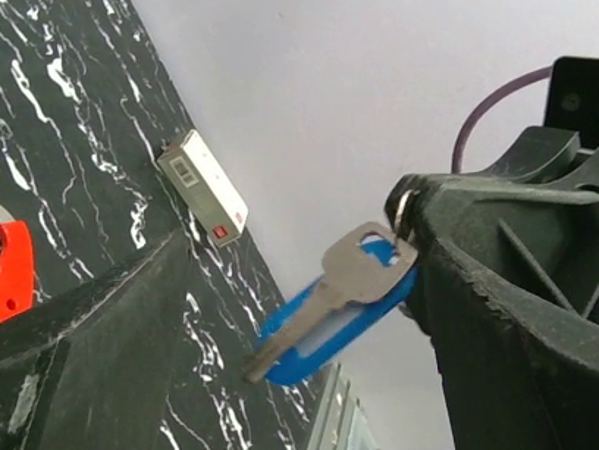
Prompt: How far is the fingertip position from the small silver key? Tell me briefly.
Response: Approximately 1.5 cm.

